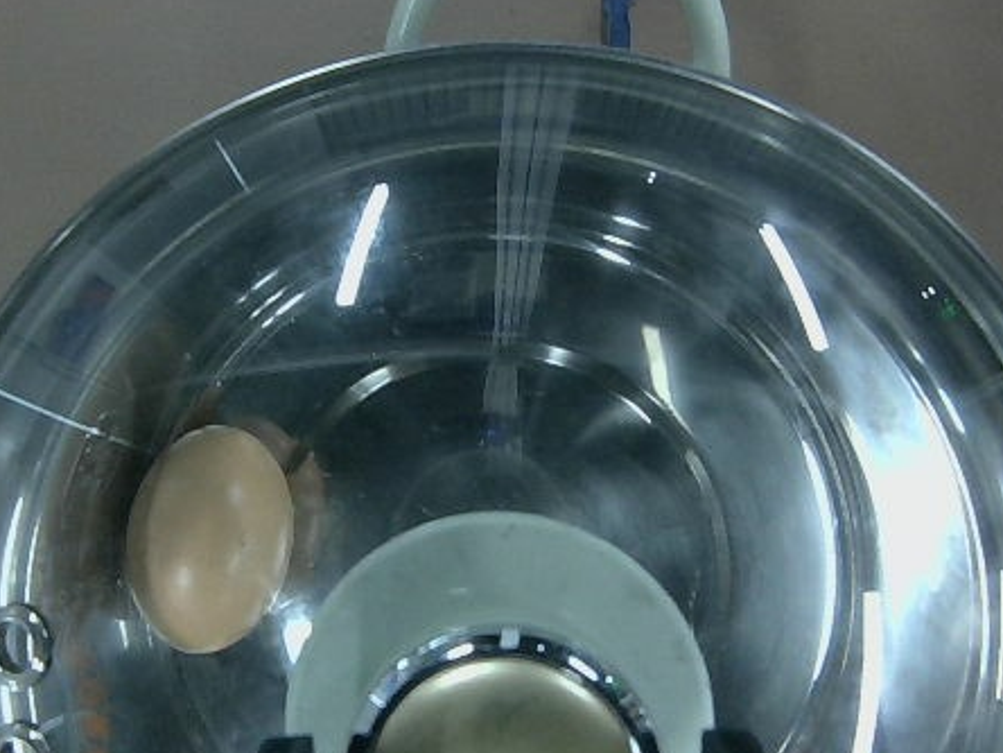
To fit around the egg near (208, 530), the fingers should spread 1.7 in.
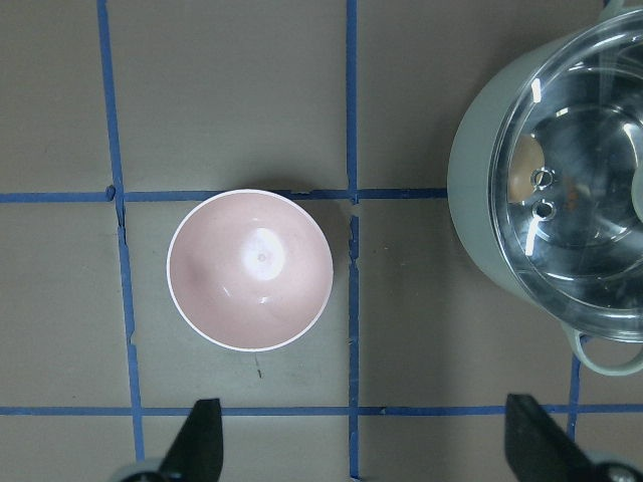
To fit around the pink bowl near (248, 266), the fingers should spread 5.8 in.
